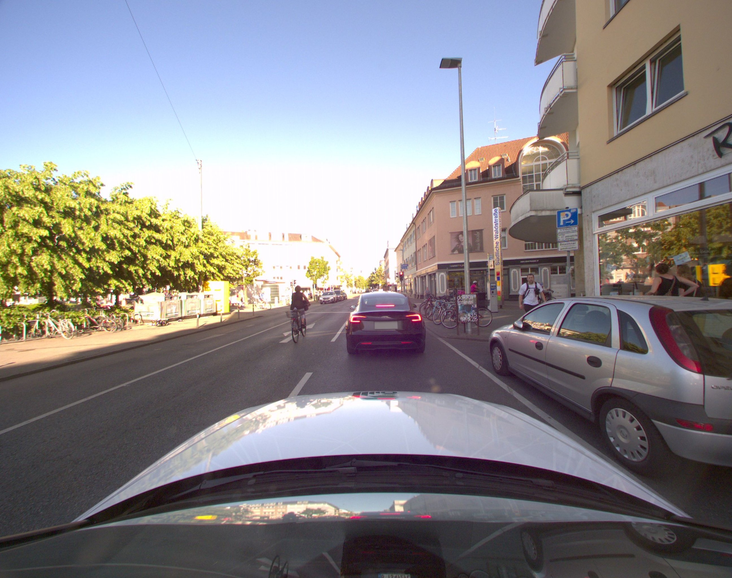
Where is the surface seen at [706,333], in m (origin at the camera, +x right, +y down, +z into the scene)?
(2.58, 0.35, 2.11)

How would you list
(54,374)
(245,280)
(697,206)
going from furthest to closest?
(245,280) → (54,374) → (697,206)

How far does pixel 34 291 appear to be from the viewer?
32.6 feet

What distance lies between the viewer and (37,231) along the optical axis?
31.7ft

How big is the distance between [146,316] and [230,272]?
24.2 feet

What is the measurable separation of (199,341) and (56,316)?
6603mm

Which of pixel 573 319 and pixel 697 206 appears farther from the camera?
pixel 697 206

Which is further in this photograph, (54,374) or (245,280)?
(245,280)

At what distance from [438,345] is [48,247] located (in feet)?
49.9

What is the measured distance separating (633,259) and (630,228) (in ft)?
3.05

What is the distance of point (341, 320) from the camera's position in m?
13.7

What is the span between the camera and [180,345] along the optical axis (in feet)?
29.4

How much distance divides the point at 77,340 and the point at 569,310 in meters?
14.6

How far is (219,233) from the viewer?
19.9 meters

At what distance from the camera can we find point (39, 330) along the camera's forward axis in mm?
10346

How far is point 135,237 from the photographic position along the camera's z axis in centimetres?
1382

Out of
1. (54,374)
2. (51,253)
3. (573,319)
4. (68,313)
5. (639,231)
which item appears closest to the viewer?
(573,319)

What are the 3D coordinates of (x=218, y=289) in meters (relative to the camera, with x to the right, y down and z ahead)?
(-10.92, 0.19, 19.63)

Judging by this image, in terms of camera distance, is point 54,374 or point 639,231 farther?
point 639,231

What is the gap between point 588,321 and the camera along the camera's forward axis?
291 centimetres

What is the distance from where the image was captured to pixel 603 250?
8.14 metres

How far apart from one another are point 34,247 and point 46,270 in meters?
0.84

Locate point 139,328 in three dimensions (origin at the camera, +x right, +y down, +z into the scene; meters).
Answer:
(-11.09, 1.93, 13.13)
